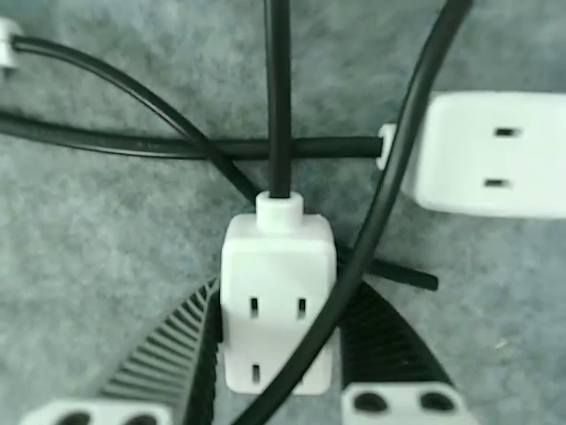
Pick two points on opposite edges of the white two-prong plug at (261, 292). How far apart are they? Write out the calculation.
True size ≈ 2.7 cm
Opposite edges: (220, 291), (327, 295)
Size in the image = √((327 - 220)² + (295 - 291)²) = 107 px
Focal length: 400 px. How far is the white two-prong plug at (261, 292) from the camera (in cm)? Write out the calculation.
Depth = focal length · true size / size in the image = 400 · 2.7 / 107 = 10.1 cm
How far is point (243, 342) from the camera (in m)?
0.104
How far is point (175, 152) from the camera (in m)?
0.105
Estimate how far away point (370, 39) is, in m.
0.104
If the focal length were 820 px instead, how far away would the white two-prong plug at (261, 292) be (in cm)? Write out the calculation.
Depth = focal length · true size / size in the image = 820 · 2.7 / 107 = 20.7 cm
